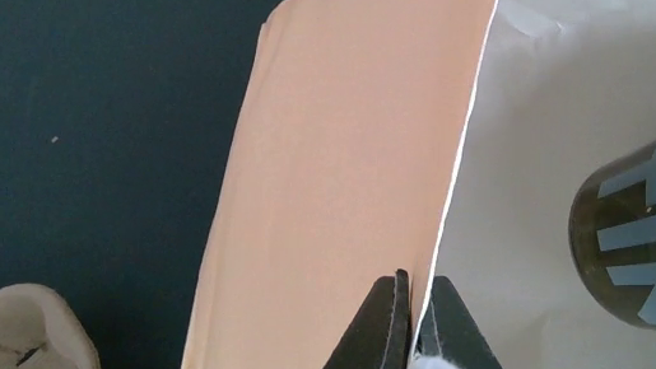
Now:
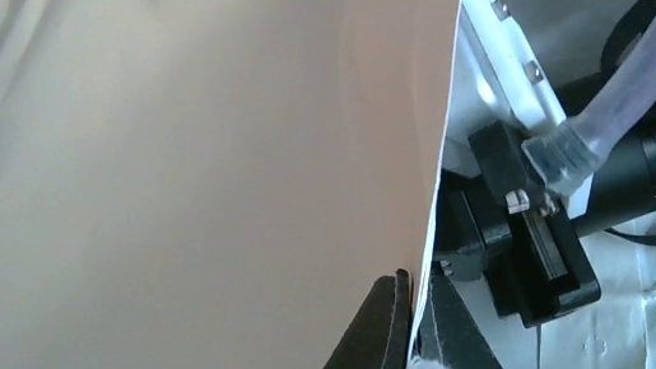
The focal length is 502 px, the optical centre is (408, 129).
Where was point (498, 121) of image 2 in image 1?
moved
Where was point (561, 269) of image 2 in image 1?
moved
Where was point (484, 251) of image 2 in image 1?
moved
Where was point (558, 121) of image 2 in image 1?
moved
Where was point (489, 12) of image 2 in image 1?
moved
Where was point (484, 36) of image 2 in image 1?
moved
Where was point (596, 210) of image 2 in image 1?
moved
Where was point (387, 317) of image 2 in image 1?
on the gripper
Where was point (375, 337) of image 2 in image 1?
on the gripper
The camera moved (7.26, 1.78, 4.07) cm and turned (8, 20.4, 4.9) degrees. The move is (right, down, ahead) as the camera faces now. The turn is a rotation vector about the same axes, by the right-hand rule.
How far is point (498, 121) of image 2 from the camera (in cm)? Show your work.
Match in image 1: it moved, so can't triangulate
Depth ~ 10.5 cm
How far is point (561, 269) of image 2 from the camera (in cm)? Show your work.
Match in image 1: it moved, so can't triangulate
Depth ~ 15.1 cm
